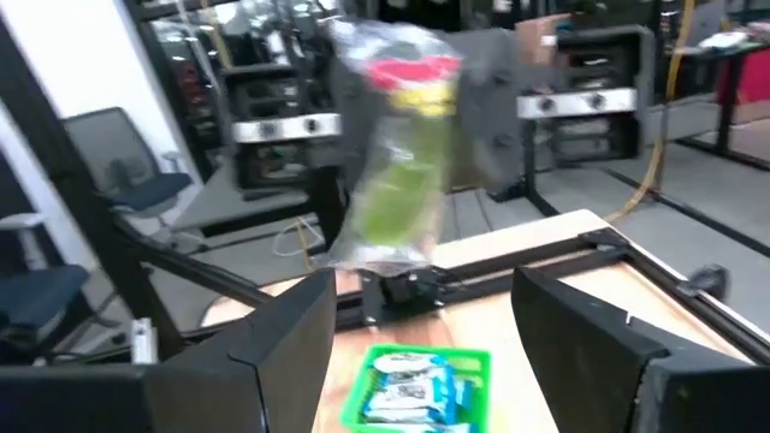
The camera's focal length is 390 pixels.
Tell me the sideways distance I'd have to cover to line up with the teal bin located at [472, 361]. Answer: 8.1 centimeters to the right to line up with the teal bin located at [472, 361].
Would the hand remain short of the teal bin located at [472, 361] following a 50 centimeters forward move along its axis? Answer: no
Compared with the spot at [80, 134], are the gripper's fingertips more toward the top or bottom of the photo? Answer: The gripper's fingertips are closer to the bottom edge than the spot at [80, 134].
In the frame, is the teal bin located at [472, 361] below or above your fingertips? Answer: In the frame, the teal bin located at [472, 361] is below the fingertips.
